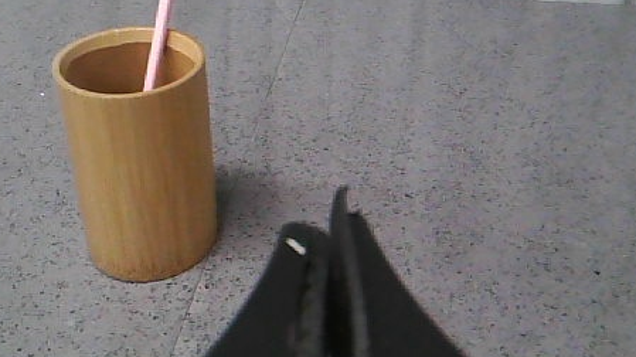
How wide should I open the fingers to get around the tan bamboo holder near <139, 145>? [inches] 3.0 in.
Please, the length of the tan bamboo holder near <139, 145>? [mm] 149 mm.
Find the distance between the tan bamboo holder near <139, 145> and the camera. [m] 0.368 m.
